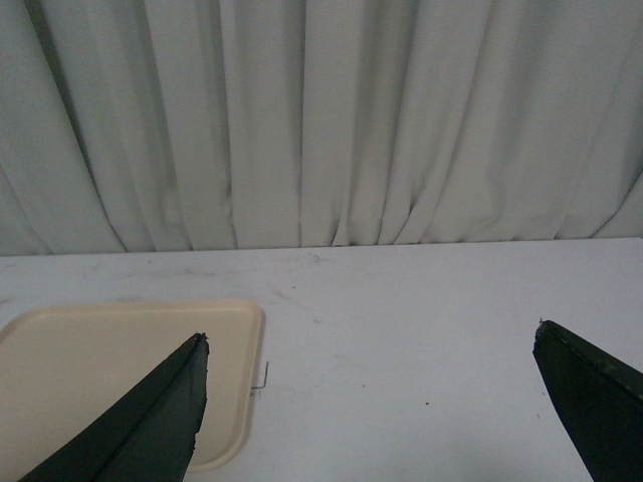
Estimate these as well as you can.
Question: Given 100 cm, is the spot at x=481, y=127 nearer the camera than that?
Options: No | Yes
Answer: Yes

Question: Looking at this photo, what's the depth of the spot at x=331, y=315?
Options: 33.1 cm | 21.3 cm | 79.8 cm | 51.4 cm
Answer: 51.4 cm

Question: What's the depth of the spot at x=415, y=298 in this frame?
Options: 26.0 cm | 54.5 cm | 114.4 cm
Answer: 54.5 cm

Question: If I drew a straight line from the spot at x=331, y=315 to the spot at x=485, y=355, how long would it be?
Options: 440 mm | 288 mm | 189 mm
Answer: 189 mm

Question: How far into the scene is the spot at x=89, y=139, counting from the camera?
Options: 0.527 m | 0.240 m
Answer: 0.527 m

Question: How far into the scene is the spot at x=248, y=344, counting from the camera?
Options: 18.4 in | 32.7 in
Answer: 18.4 in

